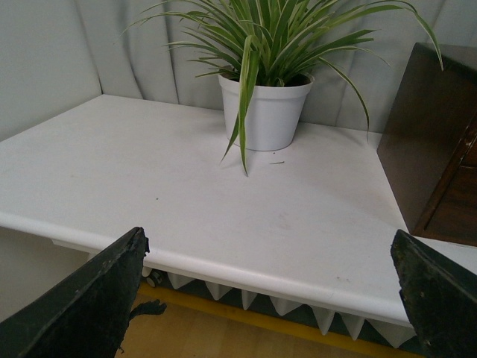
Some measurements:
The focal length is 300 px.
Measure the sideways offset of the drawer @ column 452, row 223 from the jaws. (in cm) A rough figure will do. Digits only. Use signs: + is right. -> +26
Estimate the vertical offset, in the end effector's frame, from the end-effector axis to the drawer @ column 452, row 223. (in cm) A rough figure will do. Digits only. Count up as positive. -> -16
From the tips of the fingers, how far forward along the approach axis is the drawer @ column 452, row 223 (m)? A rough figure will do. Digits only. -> 0.22
